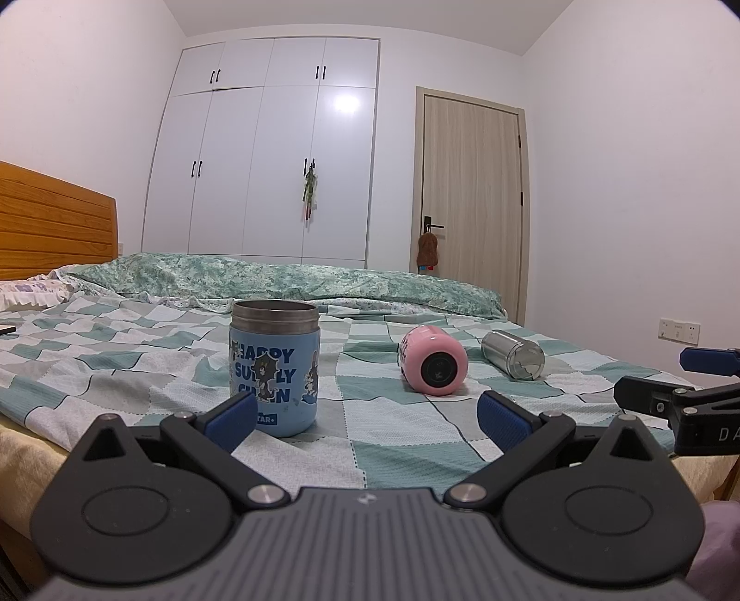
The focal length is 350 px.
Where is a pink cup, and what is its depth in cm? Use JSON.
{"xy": [434, 361], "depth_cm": 41.6}
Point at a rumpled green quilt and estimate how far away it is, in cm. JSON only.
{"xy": [287, 282], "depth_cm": 119.8}
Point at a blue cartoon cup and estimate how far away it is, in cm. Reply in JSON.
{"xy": [274, 368], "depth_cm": 26.8}
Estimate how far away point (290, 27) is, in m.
2.179
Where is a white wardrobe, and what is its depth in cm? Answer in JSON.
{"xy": [273, 153], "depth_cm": 227.9}
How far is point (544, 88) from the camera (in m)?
2.093
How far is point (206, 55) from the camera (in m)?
2.141
